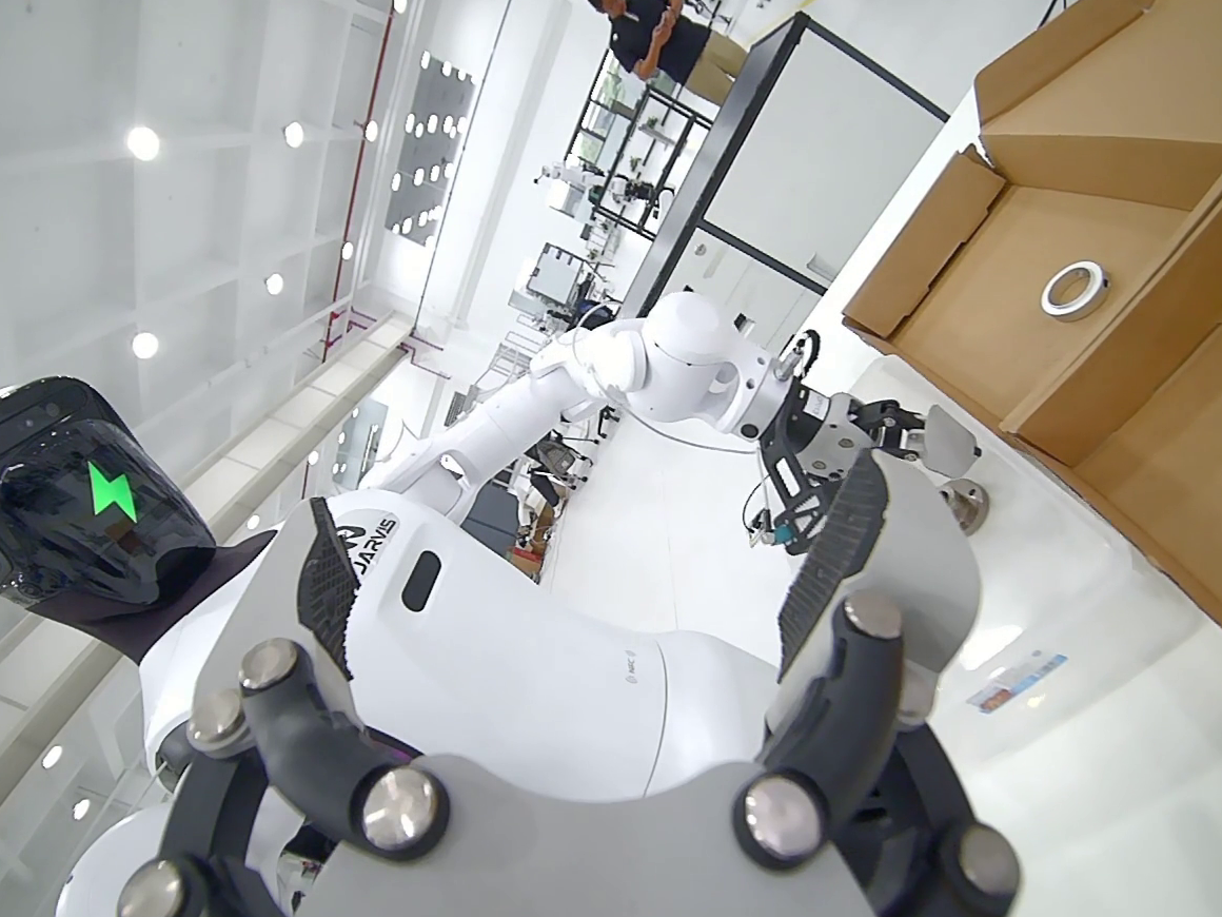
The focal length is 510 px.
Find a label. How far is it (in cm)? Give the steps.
Pixel: (1037, 665)
Opposite edges: (974, 706), (1054, 654)
Span in the image = sqrt((1054 - 974)^2 + (706 - 654)^2) = 95 px
Physical span ≈ 6.7 cm
Distance from the camera = focal length * physical span / span in the image = 510 * 6.7 / 95 = 36.0 cm
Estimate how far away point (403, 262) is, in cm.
667.6
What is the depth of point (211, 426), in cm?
562.3
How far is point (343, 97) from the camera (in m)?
5.605
